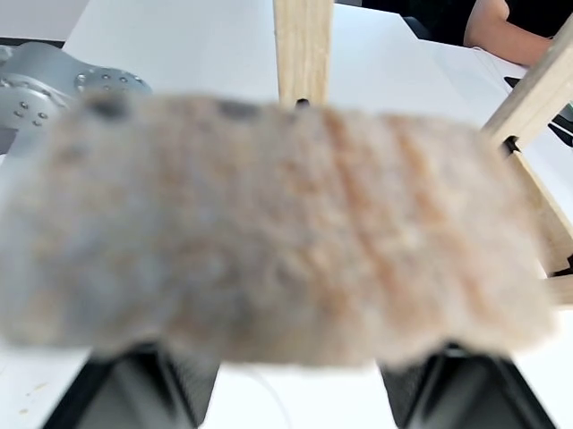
Between the point at (x=213, y=179) and the point at (x=319, y=397), what's closest to the camera?
=> point at (x=213, y=179)
Depth check: is the point at (x=133, y=239) in front of the point at (x=337, y=412) from the camera's point of view? Return a boolean.
=> True
Depth to the point at (x=155, y=164), please. [cm]
=> 7.1
Find the distance between the point at (x=113, y=176) and the camera. [cm]
=> 6.9
The point at (x=88, y=341) is how far from the camera? [cm]
=> 5.5
Kindly provide the distance between the point at (x=133, y=239) and the point at (x=88, y=341). [cm]
=> 2.3
